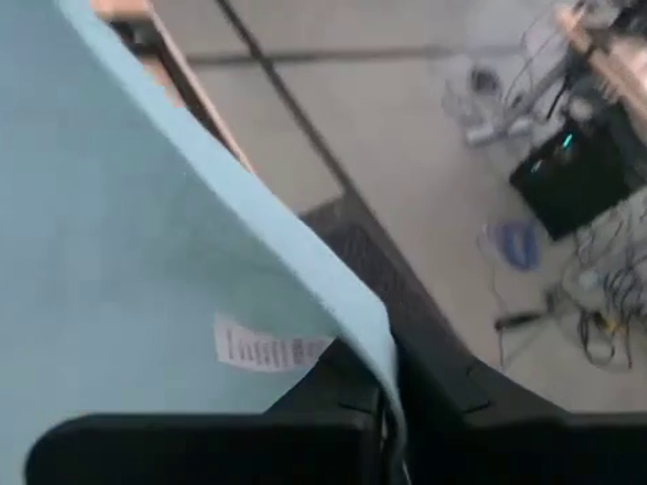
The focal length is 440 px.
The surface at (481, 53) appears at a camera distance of 3.16 m.
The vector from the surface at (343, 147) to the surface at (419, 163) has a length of 0.44 m.
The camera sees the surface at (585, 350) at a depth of 1.97 m.
